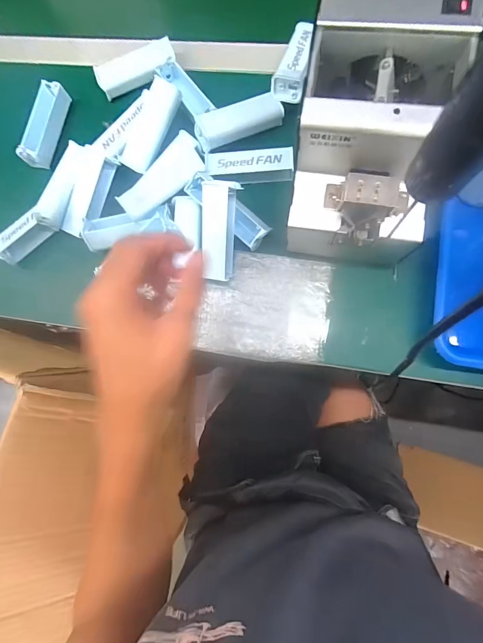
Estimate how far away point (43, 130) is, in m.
0.42
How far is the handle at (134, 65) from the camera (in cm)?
43.1
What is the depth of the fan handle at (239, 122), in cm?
38.8
